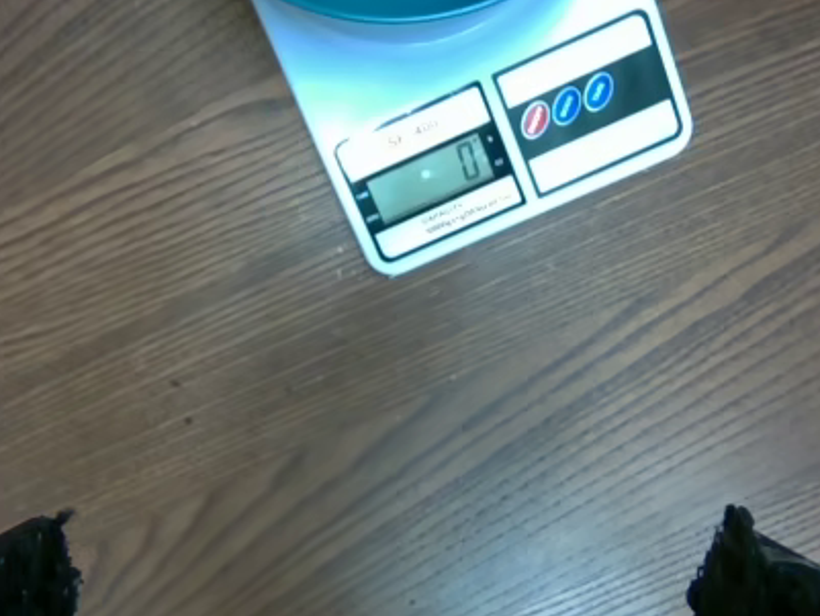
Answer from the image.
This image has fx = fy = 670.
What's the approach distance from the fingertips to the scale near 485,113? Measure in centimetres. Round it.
about 22 centimeters

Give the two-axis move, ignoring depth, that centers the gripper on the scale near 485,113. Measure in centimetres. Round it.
4 centimeters to the right / 3 centimeters up

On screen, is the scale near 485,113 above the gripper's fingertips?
yes

